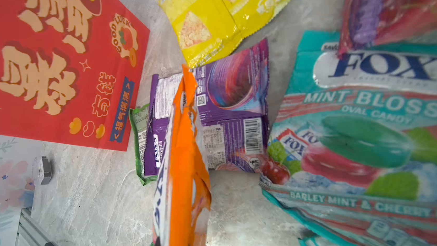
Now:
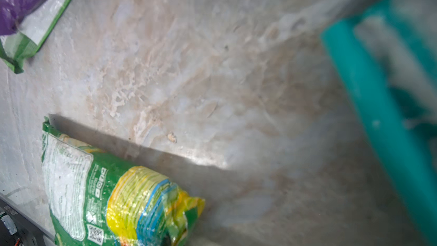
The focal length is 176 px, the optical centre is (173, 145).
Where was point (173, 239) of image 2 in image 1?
moved
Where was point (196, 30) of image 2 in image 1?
[251, 210]
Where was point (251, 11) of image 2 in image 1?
[273, 214]
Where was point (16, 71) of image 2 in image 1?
[143, 184]
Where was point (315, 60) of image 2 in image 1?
[296, 240]
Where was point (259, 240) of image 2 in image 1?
out of view
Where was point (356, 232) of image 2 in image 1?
out of view
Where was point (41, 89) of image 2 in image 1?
[151, 194]
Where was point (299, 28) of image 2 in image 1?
[290, 227]
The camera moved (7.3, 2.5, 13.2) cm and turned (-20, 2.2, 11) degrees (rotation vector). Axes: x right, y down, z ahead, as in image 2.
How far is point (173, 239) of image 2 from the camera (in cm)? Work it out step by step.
In image 1: it moved, so can't triangulate
Depth ≈ 7.8 cm
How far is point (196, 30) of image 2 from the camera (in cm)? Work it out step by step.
In image 1: (251, 210)
Lens distortion: small, but non-square pixels can throw off triangulation
Depth ≈ 7.5 cm
